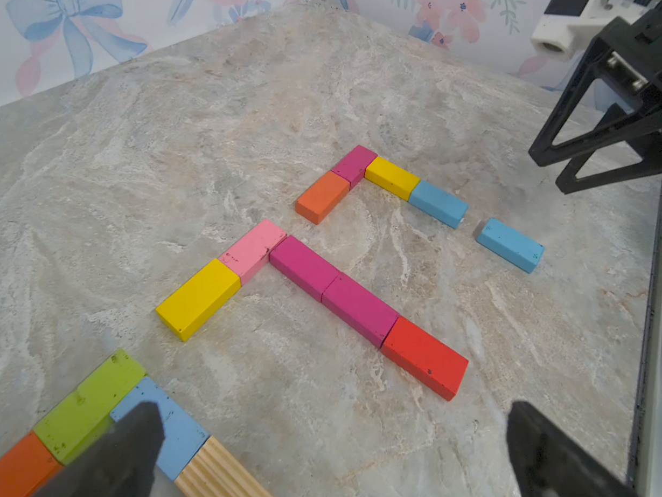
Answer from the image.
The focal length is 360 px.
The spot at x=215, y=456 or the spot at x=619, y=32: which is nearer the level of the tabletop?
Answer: the spot at x=215, y=456
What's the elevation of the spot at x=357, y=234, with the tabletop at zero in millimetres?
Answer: 0 mm
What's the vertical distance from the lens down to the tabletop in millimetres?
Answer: 279 mm
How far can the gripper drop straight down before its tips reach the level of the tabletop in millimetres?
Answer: 176 mm
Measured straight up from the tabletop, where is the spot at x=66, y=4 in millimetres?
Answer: 75 mm
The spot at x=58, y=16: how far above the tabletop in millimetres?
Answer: 65 mm
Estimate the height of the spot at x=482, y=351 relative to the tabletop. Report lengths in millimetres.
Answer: 0 mm
